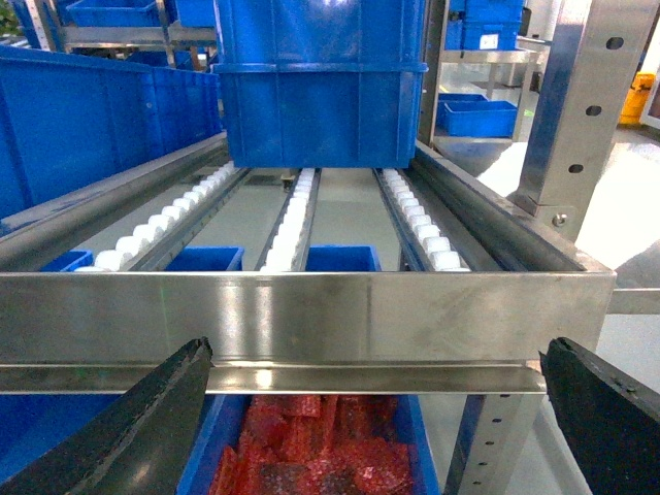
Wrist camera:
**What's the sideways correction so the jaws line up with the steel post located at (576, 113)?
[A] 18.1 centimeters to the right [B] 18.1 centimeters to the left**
[A]

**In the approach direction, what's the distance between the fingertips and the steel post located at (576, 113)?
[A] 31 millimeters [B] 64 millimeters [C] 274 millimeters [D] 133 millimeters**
[C]

